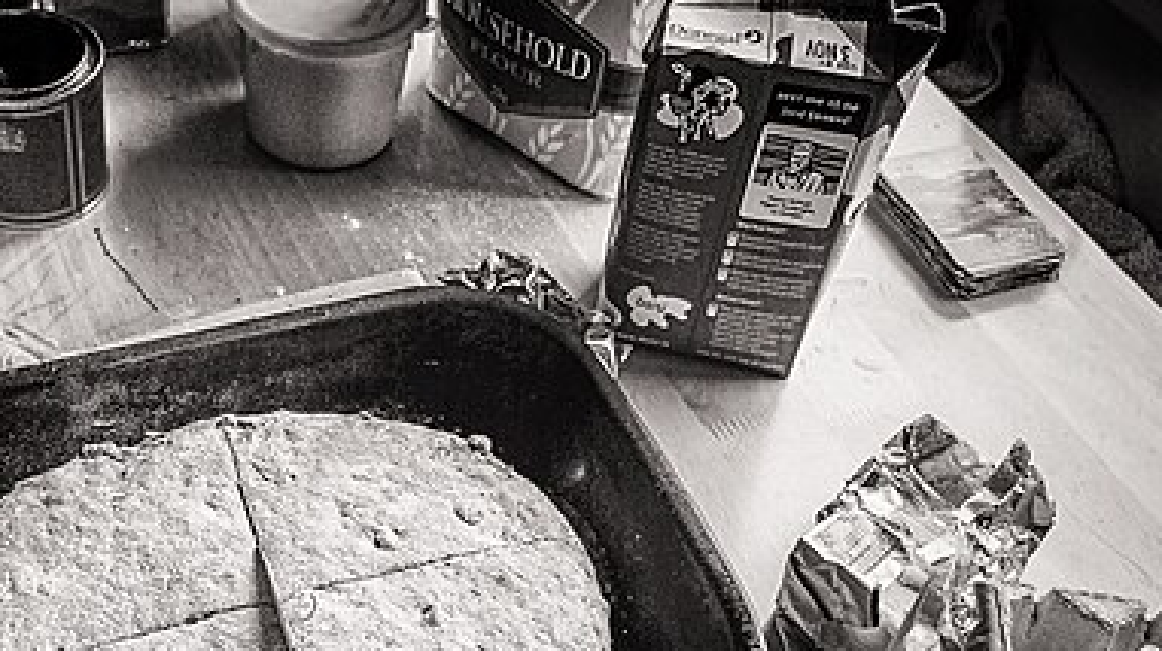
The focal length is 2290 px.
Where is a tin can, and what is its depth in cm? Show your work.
Position in the image: (28, 117)
Endpoints: (19, 10), (38, 226)
Span in the image = √((38 - 19)² + (226 - 10)²) = 217 px
Physical span ≈ 10.0 cm
Distance = focal length × physical span / span in the image = 2290 × 10.0 / 217 = 105.5 cm
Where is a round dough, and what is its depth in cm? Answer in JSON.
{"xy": [196, 637], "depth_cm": 87.5}
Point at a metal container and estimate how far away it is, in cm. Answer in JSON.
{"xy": [244, 372], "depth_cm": 94.2}
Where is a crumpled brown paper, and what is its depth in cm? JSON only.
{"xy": [911, 588], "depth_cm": 89.7}
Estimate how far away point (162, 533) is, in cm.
90.4
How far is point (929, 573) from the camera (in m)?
0.89
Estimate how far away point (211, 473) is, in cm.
92.2
